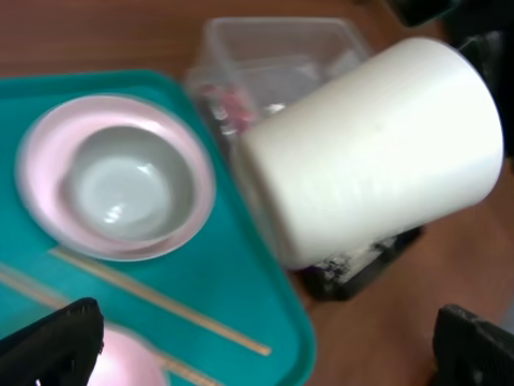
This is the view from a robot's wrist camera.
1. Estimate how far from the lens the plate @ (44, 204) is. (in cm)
roughly 30.9 centimeters
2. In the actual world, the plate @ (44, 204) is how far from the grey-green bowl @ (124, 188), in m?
roughly 0.075 meters
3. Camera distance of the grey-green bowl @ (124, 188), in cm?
roughly 36.3 centimeters
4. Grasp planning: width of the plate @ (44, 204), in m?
roughly 0.193 meters
